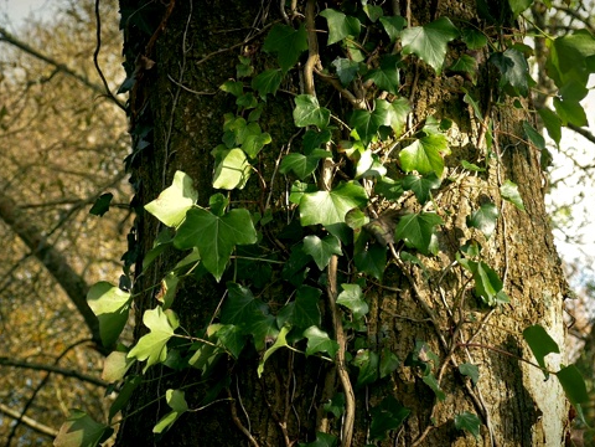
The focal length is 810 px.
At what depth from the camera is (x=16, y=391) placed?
7426 mm

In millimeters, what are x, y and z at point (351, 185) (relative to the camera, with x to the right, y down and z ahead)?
(111, -78, 1668)

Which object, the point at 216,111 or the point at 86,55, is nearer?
the point at 216,111

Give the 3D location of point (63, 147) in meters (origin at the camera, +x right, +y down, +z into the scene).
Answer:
(-1.88, -0.61, 6.47)

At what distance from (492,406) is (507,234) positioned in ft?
1.32

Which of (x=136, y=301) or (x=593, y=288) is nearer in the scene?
(x=136, y=301)

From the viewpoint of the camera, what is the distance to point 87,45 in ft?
28.8

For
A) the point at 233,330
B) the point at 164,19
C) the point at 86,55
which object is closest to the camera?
the point at 233,330

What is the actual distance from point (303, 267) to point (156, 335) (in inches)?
13.6

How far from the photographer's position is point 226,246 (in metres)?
1.62

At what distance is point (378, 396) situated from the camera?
1.64 m

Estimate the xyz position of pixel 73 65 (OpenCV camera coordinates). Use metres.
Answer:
(-2.89, -2.04, 10.36)

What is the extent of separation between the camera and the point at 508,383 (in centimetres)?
176

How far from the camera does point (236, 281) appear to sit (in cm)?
170

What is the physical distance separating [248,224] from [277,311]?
0.65ft

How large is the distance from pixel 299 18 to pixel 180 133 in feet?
1.26

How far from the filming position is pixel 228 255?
1620 millimetres

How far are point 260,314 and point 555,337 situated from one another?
75 cm

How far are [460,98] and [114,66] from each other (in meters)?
7.45

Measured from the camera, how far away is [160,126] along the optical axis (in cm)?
197

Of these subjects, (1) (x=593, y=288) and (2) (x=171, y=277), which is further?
(1) (x=593, y=288)

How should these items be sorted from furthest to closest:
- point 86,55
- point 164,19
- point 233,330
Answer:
point 86,55
point 164,19
point 233,330

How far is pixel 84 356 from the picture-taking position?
9.66m
